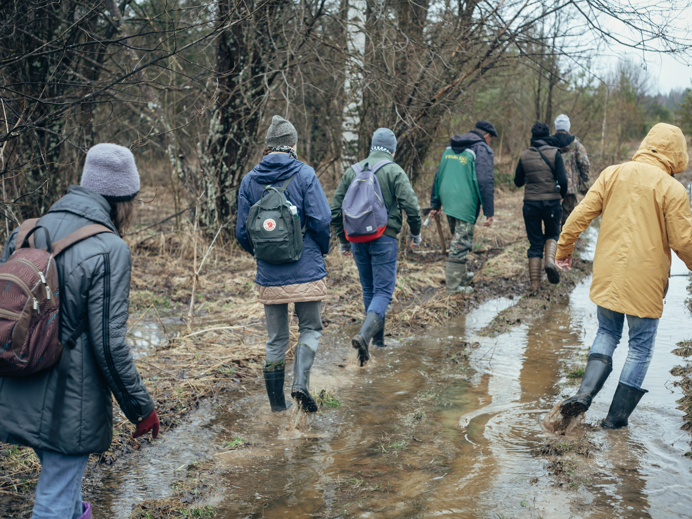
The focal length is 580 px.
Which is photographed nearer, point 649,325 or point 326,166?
point 649,325

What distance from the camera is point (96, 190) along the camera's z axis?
2463 millimetres

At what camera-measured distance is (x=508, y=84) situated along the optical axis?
56.6 ft

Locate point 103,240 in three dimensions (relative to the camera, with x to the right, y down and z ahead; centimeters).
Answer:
(-95, -7, 229)

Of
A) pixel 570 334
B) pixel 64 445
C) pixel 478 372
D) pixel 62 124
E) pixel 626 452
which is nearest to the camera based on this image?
pixel 64 445

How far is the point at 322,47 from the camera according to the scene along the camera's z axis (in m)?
9.57

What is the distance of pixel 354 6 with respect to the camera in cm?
858

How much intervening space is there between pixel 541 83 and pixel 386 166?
14.3m

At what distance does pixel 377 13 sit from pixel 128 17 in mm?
4163

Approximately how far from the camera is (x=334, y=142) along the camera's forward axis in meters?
9.83

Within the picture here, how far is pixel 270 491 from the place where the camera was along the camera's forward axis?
327cm

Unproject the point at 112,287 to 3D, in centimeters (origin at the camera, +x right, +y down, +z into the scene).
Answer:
(-91, 11, 228)

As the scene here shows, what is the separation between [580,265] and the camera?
9421 millimetres

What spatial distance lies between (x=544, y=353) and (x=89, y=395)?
4.53m

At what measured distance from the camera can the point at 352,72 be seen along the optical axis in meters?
8.64

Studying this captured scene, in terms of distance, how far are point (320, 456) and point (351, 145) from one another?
645cm

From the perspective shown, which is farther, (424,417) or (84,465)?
(424,417)

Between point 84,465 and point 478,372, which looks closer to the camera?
point 84,465

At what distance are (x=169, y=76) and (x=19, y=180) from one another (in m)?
2.95

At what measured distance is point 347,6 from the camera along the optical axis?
28.4 feet

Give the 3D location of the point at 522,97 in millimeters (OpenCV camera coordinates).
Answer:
(5948, -5478, 19675)

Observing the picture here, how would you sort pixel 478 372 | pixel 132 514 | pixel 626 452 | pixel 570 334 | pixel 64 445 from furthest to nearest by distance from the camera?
1. pixel 570 334
2. pixel 478 372
3. pixel 626 452
4. pixel 132 514
5. pixel 64 445

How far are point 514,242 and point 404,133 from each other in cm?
332
